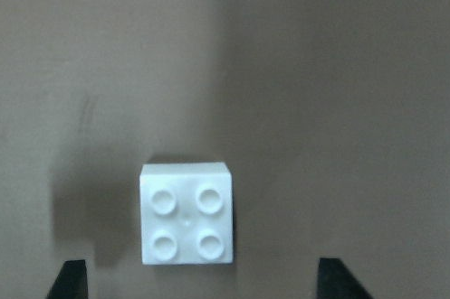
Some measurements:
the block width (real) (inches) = 1.3
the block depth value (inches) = 5.9
